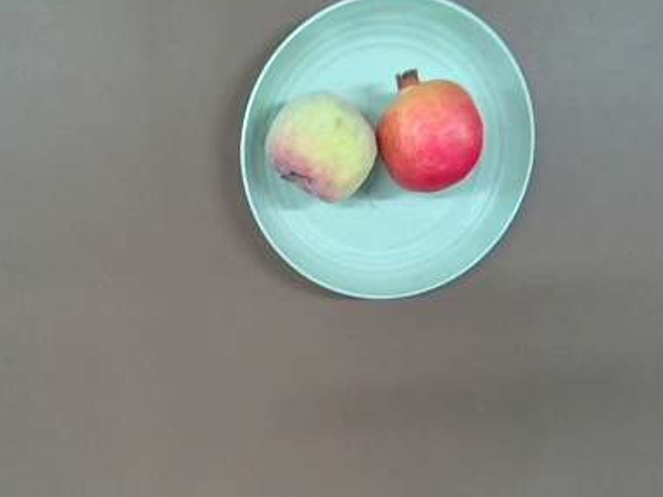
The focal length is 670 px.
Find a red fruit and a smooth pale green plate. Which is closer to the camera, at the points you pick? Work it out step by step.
Red fruit: pixel (430, 128), depth ≈ 45.8 cm
Smooth pale green plate: pixel (389, 240), depth ≈ 54.2 cm
Compare the depths: 45.8 < 54.2
Closer: red fruit
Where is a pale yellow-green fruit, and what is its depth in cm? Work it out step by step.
Position in the image: (320, 144)
Edge pixels: (277, 117), (368, 170)
Apparent size = √((368 − 277)² + (170 − 117)²) = 105 px
Actual size ≈ 7.4 cm
Distance from the camera = focal length × actual size ÷ apparent size = 670 × 7.4 ÷ 105 = 47.2 cm
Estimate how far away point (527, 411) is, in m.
0.598
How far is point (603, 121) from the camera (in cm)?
52.8
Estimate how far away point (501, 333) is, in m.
0.575
